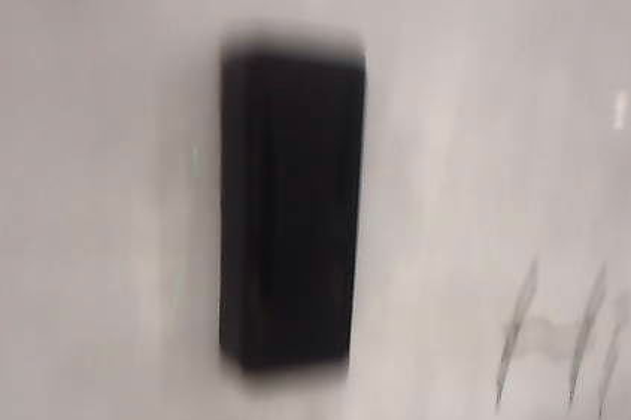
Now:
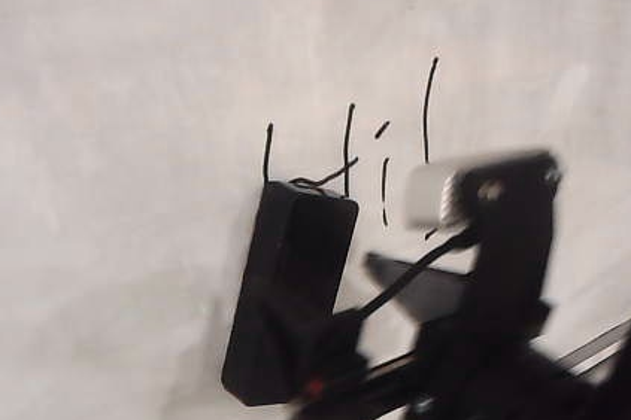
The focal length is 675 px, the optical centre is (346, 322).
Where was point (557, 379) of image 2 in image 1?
moved
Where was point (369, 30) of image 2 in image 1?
out of view
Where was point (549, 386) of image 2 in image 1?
moved
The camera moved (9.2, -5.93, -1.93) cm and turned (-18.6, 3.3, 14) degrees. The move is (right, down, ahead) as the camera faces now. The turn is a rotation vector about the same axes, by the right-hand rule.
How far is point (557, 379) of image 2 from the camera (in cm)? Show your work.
In image 1: it moved, so can't triangulate
Estimated depth ≈ 26.1 cm
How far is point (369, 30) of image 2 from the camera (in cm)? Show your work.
In image 1: out of view, so can't triangulate
Estimated depth ≈ 35.5 cm
